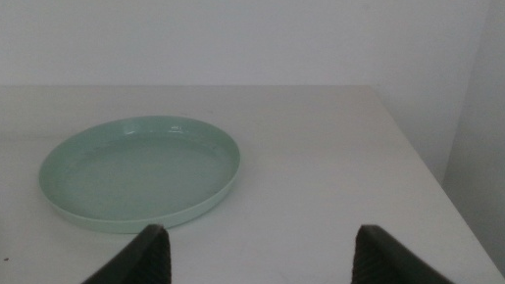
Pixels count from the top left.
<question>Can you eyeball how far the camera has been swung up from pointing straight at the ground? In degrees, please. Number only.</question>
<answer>60</answer>
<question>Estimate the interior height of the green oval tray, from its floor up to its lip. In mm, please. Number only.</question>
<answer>17</answer>
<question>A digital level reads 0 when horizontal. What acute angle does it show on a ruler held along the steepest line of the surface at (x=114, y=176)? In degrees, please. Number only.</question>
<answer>1</answer>
